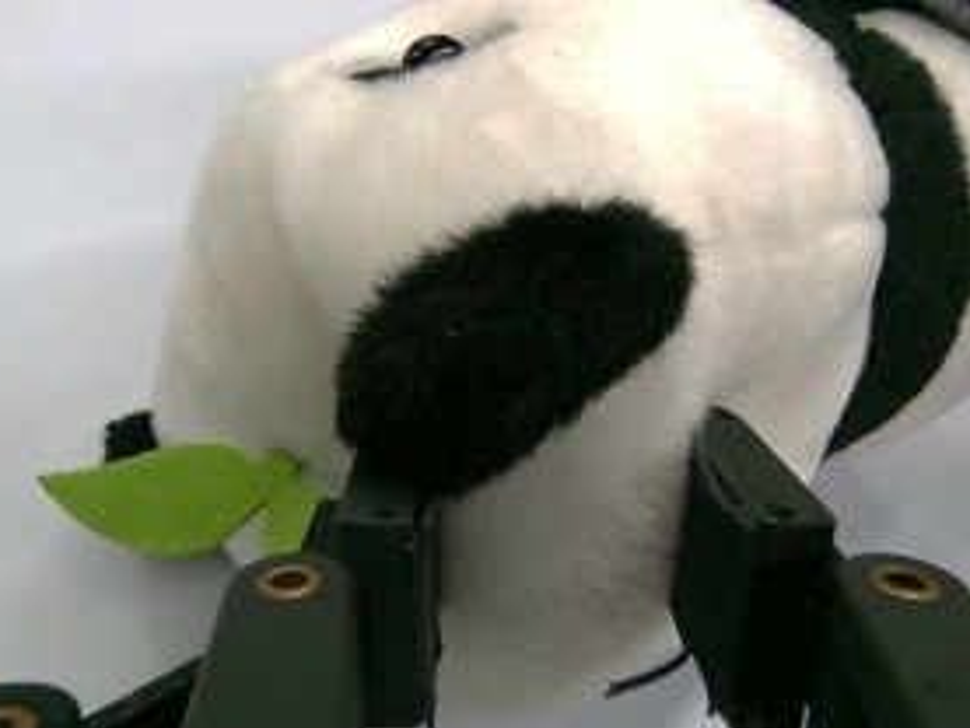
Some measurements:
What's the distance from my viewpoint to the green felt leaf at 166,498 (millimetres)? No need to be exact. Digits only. 129
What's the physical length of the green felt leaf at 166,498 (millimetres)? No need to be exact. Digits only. 34
